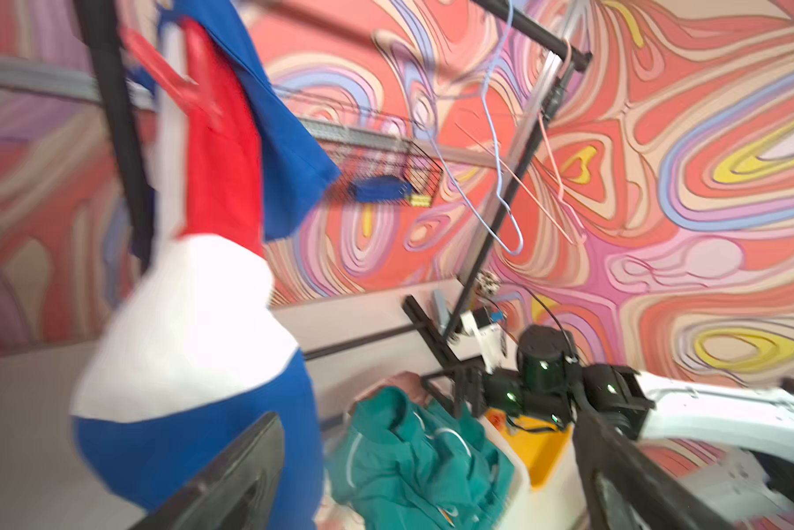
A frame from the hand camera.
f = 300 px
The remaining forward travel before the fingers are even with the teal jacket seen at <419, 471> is 20 cm.
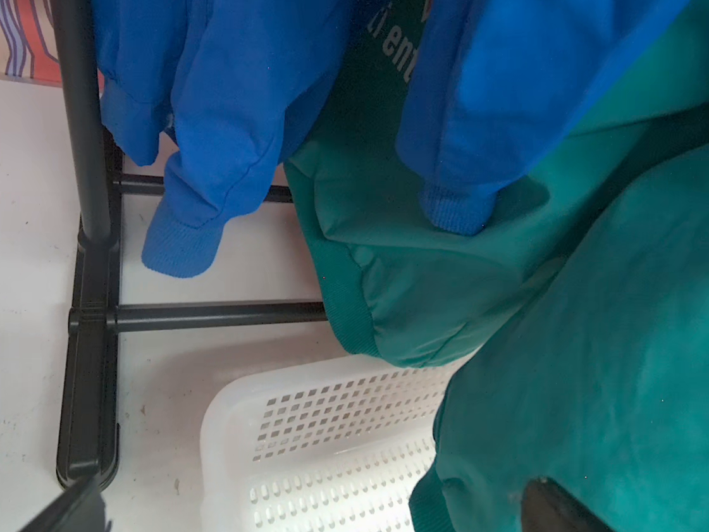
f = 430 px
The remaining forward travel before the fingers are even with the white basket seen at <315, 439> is 19 cm.
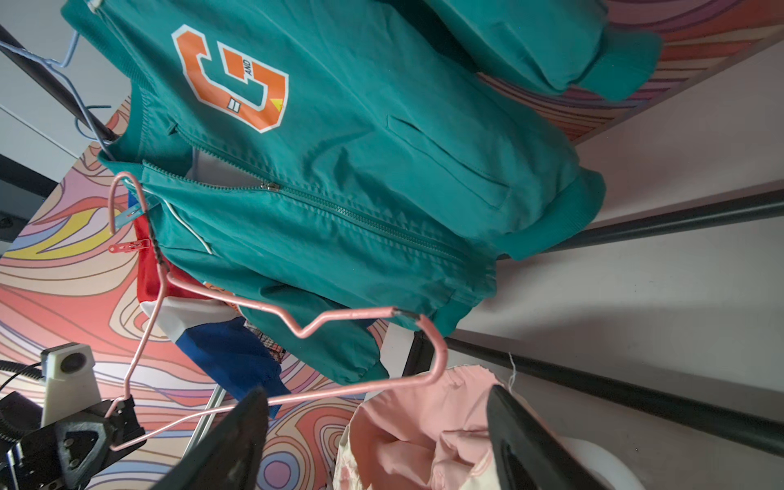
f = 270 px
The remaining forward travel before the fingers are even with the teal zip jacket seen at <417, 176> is 21 cm.
